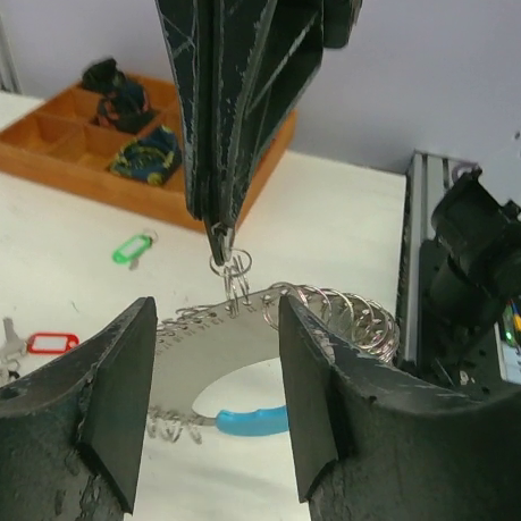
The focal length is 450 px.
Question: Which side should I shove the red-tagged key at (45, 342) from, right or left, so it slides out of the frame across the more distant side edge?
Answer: left

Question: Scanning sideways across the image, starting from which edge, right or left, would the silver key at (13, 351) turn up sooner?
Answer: left

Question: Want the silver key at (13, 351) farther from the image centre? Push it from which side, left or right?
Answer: right

